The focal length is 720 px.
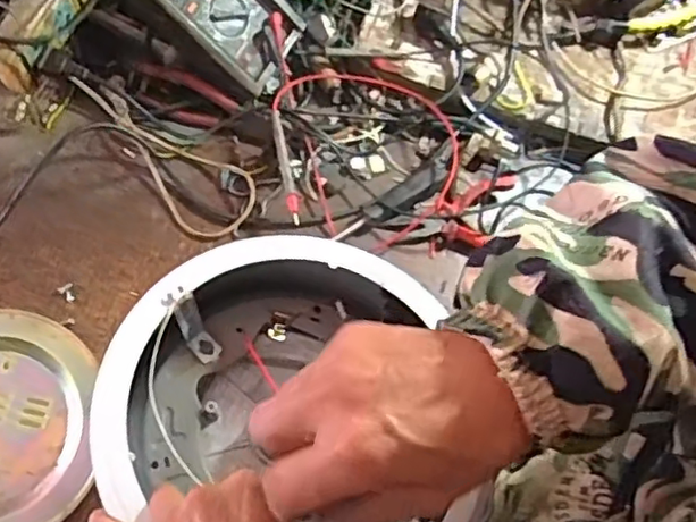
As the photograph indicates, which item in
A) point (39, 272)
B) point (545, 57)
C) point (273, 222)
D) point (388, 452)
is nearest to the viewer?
point (388, 452)

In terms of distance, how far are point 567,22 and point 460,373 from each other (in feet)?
1.99

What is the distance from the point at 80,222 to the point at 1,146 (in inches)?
4.70

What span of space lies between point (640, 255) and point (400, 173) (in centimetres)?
43.7

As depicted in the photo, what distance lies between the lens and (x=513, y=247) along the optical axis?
35.5 centimetres

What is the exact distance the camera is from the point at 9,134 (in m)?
0.69

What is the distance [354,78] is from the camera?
768 millimetres

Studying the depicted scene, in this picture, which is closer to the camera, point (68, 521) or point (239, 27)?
point (68, 521)

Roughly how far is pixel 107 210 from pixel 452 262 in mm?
343

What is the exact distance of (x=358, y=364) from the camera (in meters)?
0.32

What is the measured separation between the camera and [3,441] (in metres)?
0.57

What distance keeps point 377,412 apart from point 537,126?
553 millimetres

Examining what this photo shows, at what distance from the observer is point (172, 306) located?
454 mm

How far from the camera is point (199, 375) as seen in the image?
0.49m

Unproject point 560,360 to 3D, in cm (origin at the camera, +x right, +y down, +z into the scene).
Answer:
(8.7, 4.2, 31.4)

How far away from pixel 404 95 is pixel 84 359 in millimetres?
422

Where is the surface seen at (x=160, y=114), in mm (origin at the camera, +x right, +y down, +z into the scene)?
(-194, -152, 729)

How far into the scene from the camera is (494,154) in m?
0.78

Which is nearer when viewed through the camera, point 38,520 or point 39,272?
point 38,520

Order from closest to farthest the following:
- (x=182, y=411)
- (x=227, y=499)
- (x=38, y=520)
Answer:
(x=227, y=499), (x=182, y=411), (x=38, y=520)

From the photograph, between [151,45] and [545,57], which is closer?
[151,45]

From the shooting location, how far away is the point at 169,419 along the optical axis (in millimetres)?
479

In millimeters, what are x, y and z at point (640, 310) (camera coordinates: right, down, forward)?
(122, 21, 323)
